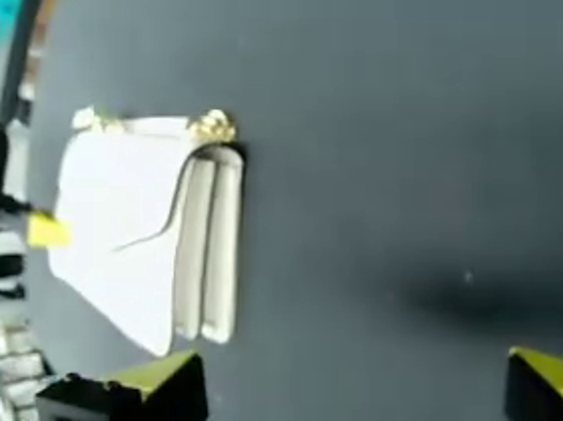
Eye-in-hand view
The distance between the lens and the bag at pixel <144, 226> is twenty-five centimetres.
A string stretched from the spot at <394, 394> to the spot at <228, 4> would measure twenty-nine centimetres.
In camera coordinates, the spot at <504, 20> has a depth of sixteen centimetres.
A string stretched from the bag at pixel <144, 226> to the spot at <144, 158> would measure four centimetres.
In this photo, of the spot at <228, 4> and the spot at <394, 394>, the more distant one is the spot at <228, 4>.
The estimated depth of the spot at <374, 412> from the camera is twenty centimetres.
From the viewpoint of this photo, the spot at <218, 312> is twenty-seven centimetres away.
